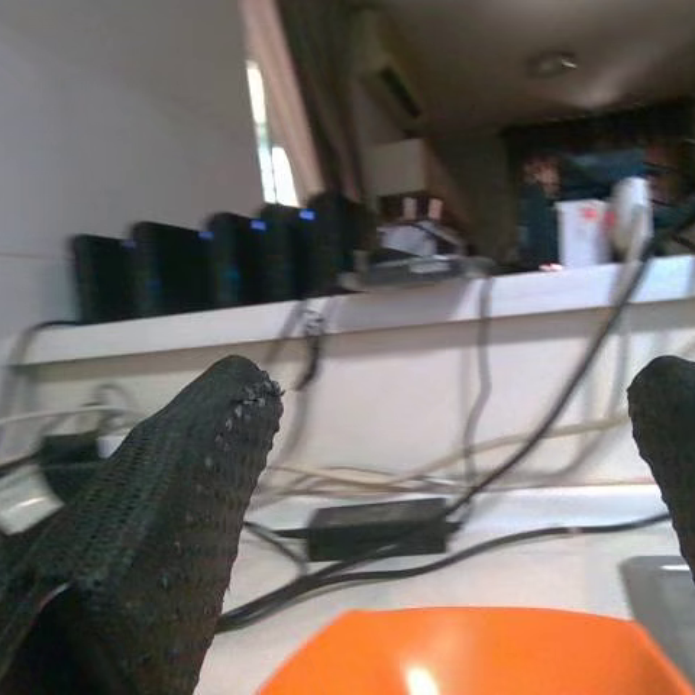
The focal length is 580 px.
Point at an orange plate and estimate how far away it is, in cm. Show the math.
Location: (417, 650)
Opposite edges: (297, 651), (660, 651)
Apparent size = 660 - 297 = 363 px
Actual size ≈ 17.2 cm
Distance from the camera = focal length * actual size / apparent size = 580 * 17.2 / 363 = 27.5 cm
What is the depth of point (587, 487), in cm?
54.7
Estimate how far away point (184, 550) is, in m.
0.067
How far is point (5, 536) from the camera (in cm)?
51.1
